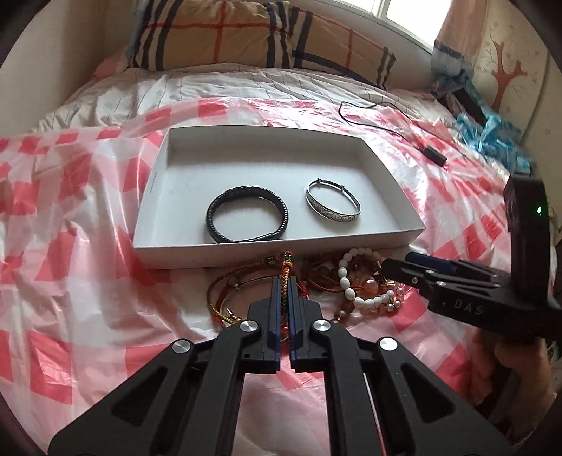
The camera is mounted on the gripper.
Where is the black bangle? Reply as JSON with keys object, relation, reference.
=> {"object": "black bangle", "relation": "in", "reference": "white tray"}
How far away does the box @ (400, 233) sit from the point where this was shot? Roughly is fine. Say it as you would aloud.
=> one hundred ninety-nine millimetres
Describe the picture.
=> A black gripper reaches toward a pile of beaded jewellery beside a white tray holding two bangles, on a pink-and-white checked cloth with cushions behind.
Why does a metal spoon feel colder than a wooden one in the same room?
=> Metal conducts heat away from your hand faster than wood does.
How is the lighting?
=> Bright indoor daylight
